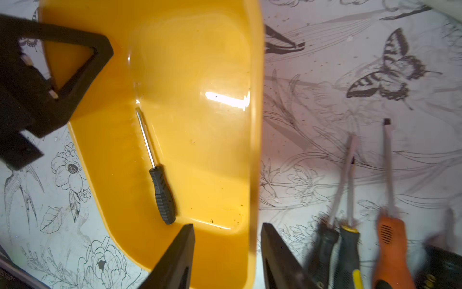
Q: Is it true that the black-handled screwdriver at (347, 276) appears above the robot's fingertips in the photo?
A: No.
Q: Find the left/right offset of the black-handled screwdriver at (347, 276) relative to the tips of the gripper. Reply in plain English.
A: I need to move sideways to line up with the black-handled screwdriver at (347, 276), and the move is 12.2 cm right.
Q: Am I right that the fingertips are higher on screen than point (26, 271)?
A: Yes.
